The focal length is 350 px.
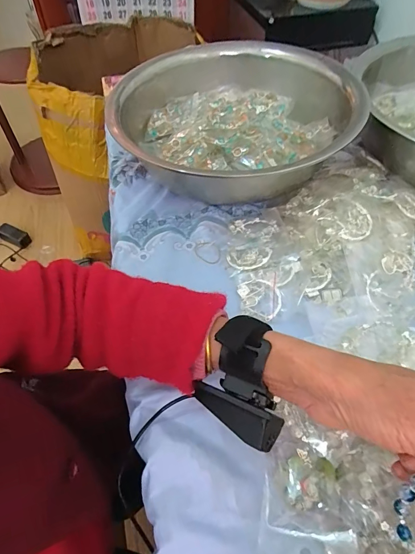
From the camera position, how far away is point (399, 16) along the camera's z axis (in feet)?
3.514

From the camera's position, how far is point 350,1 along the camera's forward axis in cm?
99.6

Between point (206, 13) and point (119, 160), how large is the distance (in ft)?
3.023

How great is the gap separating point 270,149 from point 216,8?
98.0 cm

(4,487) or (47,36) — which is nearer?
(4,487)

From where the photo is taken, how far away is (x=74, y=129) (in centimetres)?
92.2

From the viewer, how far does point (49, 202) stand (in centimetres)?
176.0

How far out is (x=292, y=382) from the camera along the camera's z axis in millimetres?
232

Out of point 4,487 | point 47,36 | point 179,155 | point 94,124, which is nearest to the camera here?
point 4,487

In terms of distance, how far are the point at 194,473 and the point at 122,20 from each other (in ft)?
4.574

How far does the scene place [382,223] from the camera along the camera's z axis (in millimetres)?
435

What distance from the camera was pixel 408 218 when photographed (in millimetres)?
452

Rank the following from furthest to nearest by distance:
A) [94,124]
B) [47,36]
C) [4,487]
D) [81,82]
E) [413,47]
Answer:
[81,82], [47,36], [94,124], [413,47], [4,487]

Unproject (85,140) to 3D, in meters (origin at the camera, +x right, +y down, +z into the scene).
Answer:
(-0.331, -0.367, 0.936)

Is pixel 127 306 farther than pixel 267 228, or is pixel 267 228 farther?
pixel 267 228

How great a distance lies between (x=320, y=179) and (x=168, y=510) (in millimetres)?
413

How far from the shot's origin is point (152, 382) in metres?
0.337

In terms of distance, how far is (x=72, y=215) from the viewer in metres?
1.816

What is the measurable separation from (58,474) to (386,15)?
141.5cm

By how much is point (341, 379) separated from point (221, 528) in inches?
6.35

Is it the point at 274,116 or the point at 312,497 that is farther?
the point at 274,116

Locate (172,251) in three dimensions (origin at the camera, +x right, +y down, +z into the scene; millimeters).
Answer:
(-46, -33, 451)

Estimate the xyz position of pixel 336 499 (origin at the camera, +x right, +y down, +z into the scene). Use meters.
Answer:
(0.100, 0.173, 0.268)
